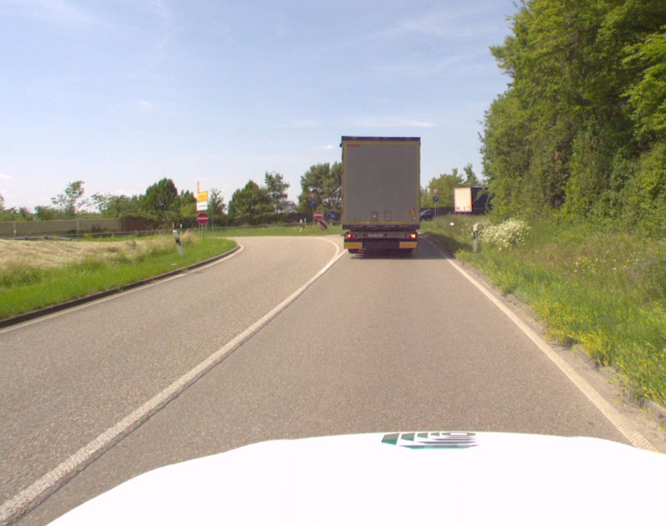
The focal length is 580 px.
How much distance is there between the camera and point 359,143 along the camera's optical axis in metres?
18.3

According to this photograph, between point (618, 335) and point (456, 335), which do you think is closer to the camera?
point (618, 335)

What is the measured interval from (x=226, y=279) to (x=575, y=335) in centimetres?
989

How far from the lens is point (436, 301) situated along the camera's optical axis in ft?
32.5

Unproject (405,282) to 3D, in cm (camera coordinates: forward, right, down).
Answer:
(1274, 166, 41)

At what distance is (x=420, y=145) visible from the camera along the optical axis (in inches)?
714

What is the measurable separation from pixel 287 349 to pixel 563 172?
59.9 ft

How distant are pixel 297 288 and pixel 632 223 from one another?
8.36 meters

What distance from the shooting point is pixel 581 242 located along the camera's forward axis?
15.4 metres

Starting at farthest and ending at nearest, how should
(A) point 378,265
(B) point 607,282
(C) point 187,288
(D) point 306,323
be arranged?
(A) point 378,265, (C) point 187,288, (B) point 607,282, (D) point 306,323

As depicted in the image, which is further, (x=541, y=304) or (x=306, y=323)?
(x=306, y=323)

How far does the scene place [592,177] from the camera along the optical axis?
16635mm

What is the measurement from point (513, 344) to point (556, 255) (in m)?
10.2

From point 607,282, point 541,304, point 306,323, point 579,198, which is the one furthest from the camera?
point 579,198

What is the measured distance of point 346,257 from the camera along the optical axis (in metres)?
19.9

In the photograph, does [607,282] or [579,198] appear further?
[579,198]

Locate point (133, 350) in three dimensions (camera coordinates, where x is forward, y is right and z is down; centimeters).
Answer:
(718, -221, 97)

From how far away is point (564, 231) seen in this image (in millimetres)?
18265

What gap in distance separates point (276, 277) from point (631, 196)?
894 centimetres

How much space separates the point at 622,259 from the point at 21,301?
11.3m

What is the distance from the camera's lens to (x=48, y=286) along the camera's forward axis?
39.4 feet

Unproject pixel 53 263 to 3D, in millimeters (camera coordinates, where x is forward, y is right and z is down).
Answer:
(18454, -7939, -64)

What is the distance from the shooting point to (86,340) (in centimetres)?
805
